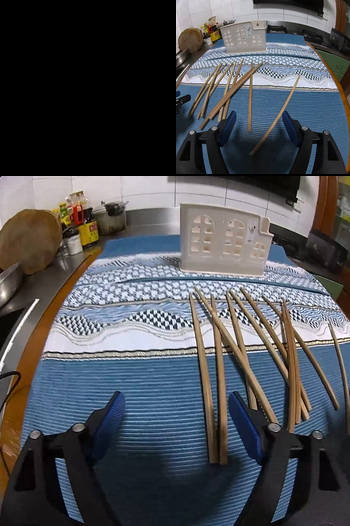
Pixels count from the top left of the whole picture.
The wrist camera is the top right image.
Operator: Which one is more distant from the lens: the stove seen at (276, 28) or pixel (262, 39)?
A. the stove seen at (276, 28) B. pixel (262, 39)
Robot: A. the stove seen at (276, 28)
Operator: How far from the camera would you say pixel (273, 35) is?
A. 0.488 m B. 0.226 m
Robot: A. 0.488 m
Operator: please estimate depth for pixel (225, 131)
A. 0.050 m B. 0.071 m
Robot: B. 0.071 m
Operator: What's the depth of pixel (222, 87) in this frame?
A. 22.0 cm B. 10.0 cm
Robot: A. 22.0 cm
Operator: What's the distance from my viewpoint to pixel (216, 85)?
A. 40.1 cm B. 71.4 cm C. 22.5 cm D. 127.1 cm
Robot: C. 22.5 cm
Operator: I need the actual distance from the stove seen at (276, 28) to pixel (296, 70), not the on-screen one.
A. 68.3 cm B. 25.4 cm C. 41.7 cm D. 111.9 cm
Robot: A. 68.3 cm
